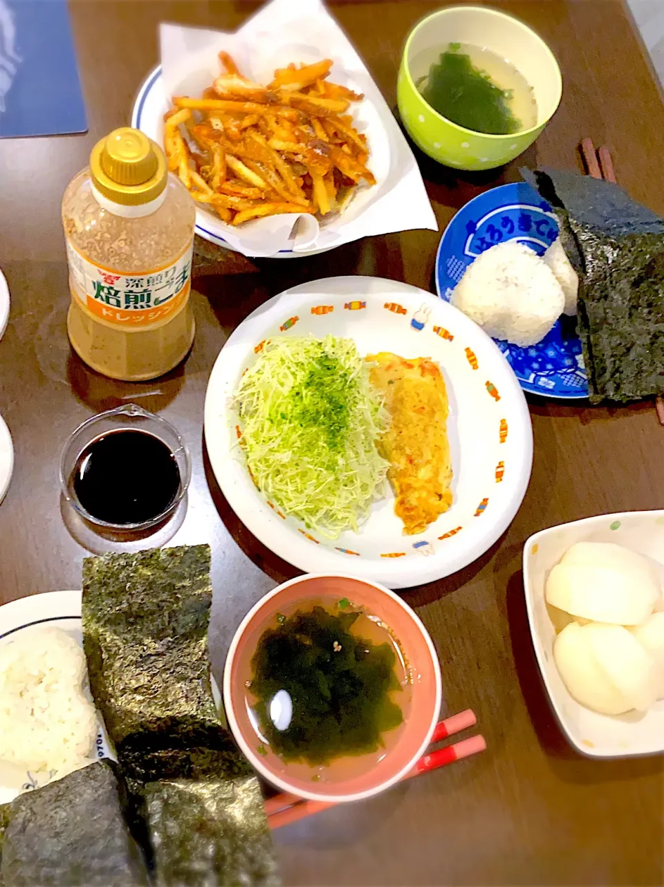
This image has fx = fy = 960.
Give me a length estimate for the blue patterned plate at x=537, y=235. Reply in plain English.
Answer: 0.158 m, roughly.
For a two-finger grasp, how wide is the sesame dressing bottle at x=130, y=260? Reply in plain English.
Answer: About 0.069 m.
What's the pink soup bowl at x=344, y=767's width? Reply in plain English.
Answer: Around 0.126 m across.
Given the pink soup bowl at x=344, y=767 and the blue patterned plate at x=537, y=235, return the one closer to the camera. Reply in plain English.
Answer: The pink soup bowl is nearer the lens.
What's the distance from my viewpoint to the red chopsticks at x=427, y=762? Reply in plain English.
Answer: Somewhere near 0.577 m.
